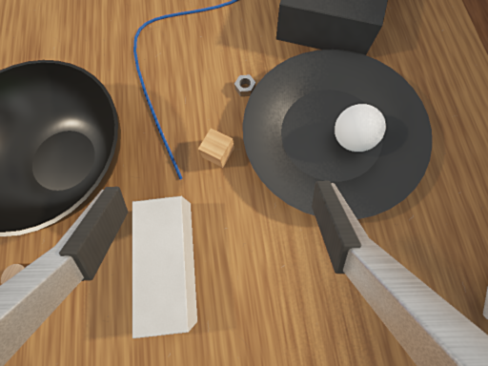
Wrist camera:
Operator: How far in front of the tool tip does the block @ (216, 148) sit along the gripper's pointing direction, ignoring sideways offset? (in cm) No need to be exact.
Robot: Roughly 14 centimeters
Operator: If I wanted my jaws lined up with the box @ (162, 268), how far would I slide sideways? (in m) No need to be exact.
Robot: 0.05 meters left
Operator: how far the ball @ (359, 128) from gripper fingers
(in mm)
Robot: Roughly 171 millimeters
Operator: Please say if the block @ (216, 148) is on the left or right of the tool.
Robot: Left
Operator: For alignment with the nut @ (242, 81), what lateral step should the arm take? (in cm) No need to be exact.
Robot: 1 centimeter right
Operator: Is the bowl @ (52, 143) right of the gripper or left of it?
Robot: Left
